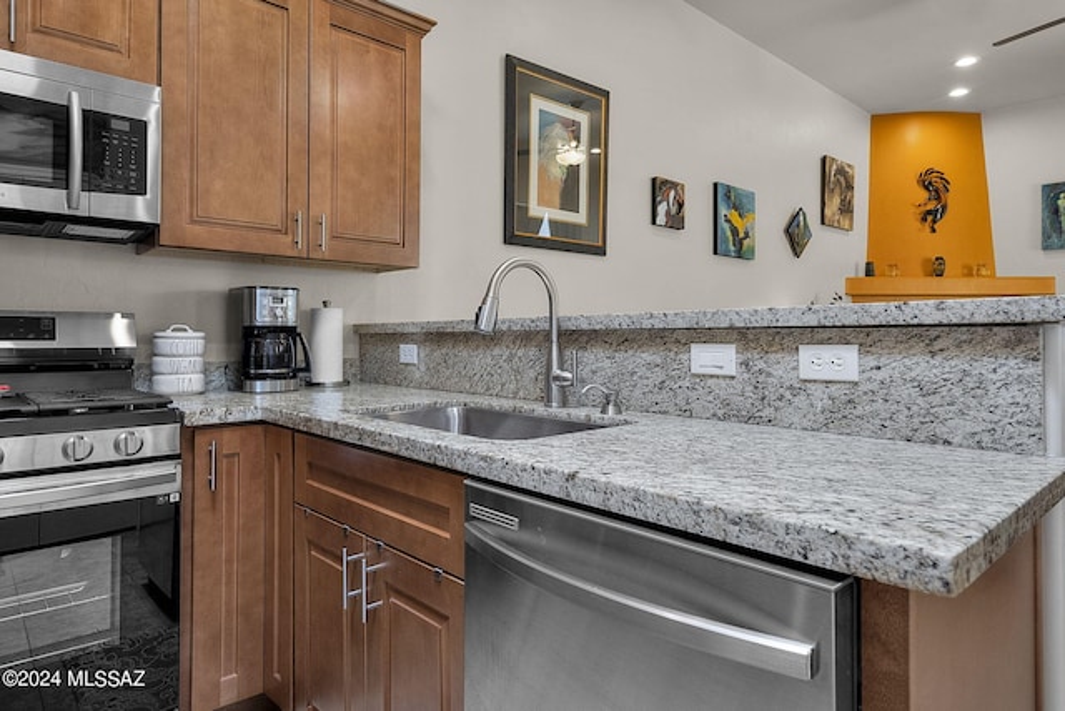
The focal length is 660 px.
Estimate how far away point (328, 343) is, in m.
2.383
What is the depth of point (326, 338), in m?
2.396
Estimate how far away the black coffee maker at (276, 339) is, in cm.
213.5
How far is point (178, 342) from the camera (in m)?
2.018
